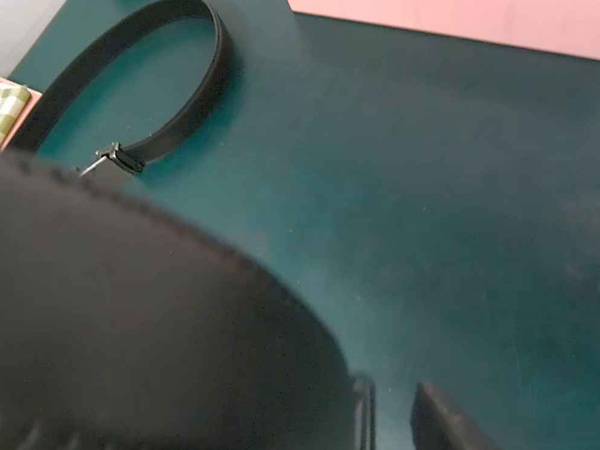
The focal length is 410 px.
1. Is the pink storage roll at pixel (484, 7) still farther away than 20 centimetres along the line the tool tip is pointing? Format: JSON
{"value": true}
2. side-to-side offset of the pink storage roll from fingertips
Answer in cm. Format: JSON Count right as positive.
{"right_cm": 17.6}
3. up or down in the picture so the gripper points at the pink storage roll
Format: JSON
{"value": "up"}
